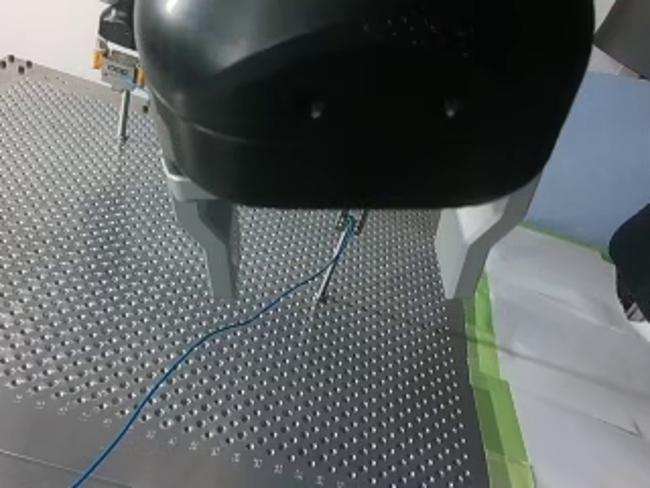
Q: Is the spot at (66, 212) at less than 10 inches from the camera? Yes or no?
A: No.
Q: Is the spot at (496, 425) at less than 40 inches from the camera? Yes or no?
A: Yes.
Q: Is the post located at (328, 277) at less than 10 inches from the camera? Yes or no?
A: No.
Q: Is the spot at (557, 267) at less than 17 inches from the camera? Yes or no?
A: No.
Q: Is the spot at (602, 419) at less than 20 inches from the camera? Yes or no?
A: No.
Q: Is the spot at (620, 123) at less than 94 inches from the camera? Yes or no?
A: Yes.
